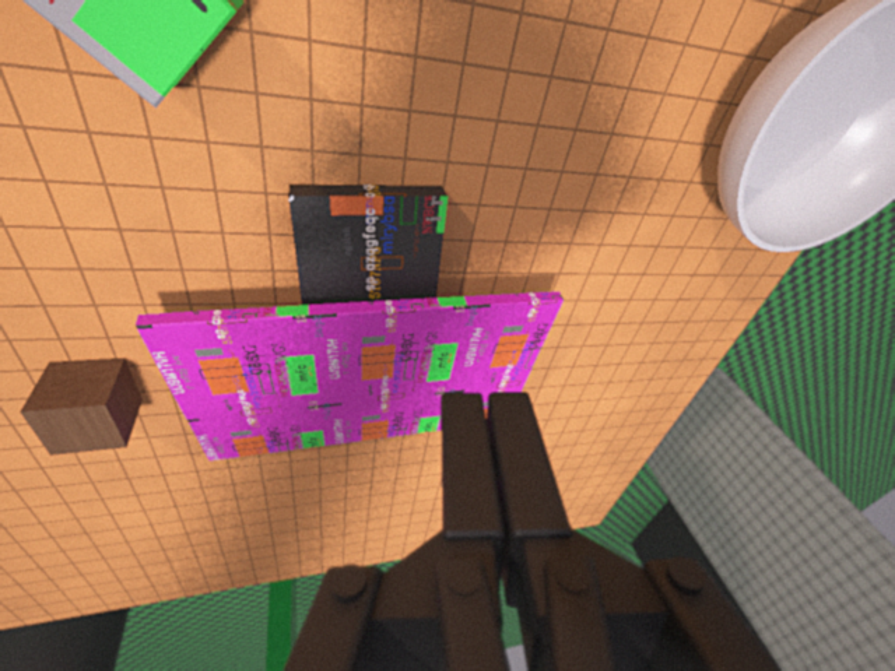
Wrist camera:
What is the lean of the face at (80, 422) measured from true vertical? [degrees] 90
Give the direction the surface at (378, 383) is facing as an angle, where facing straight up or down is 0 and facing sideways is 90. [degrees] 8
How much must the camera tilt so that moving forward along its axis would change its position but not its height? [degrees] 47
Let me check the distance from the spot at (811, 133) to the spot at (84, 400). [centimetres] 29.9
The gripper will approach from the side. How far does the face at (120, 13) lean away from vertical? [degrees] 90
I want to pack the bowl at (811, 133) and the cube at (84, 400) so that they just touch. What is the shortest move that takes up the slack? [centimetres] 23.9
